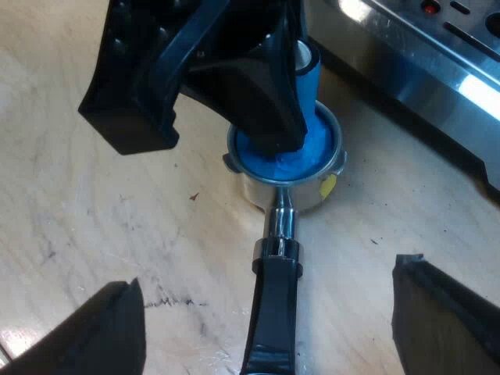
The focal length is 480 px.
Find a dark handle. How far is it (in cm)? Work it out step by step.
Position in the image: (269, 351)
Endpoints: (251, 314), (295, 317)
Size in pixels = sqrt((295 - 251)^2 + (317 - 314)^2) = 44 px
True size: about 2.0 cm
Depth = focal length * true size / size in pixels = 480 * 2.0 / 44 = 21.8 cm
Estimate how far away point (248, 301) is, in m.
0.250
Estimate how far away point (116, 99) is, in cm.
12.5
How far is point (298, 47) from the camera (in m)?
0.198
